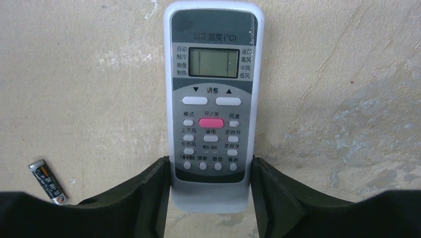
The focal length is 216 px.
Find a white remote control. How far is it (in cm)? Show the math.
Position in the image: (213, 99)
Endpoints: (167, 106), (257, 106)
Apparent span = 257 - 167 = 90 px
Actual span ~ 5.2 cm
Distance = focal length * actual span / apparent span = 216 * 5.2 / 90 = 12.5 cm
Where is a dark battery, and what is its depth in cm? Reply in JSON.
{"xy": [48, 182], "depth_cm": 17.2}
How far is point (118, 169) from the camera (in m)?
0.17
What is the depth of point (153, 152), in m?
0.17
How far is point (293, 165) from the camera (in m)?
0.16
